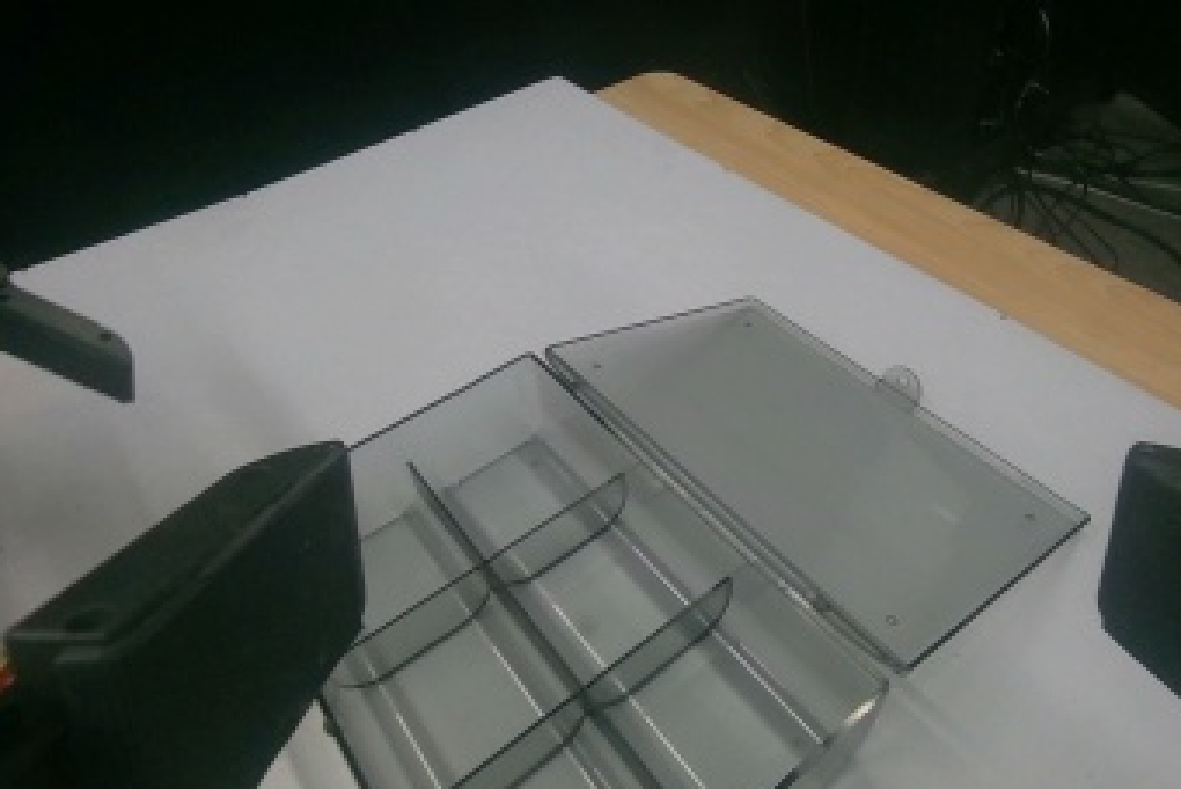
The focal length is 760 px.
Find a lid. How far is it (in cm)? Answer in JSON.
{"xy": [873, 505], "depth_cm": 29.6}
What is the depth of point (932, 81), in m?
1.438
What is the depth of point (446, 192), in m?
0.480
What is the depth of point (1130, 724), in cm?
23.4
